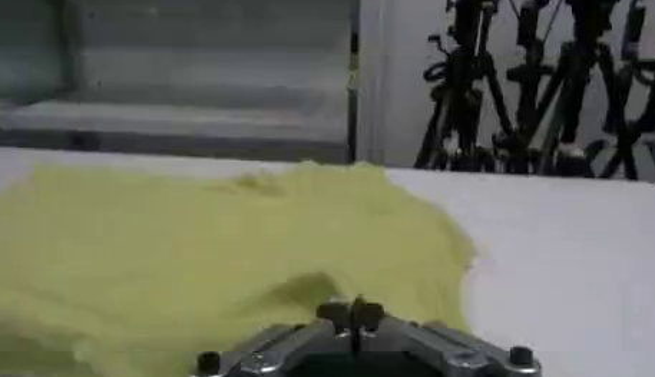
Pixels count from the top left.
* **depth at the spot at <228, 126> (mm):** 1098
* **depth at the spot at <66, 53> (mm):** 1483
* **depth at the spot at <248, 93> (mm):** 1386
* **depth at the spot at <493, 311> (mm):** 326
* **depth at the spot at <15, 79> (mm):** 1409
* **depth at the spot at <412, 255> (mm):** 400
